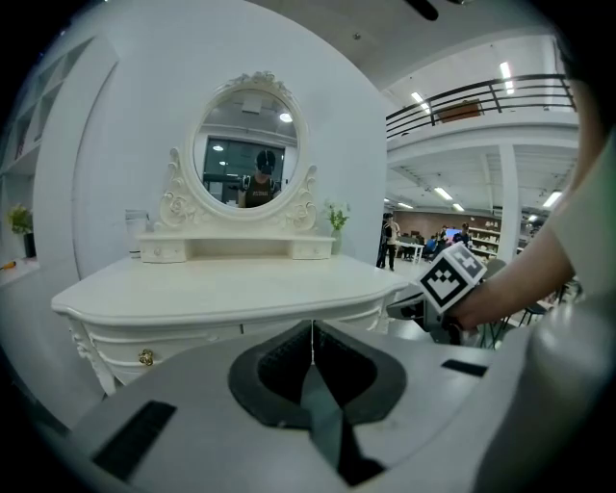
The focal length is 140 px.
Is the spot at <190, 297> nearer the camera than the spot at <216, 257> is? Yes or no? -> yes
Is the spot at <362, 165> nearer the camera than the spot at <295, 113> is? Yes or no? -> no
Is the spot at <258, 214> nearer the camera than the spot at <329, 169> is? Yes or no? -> yes
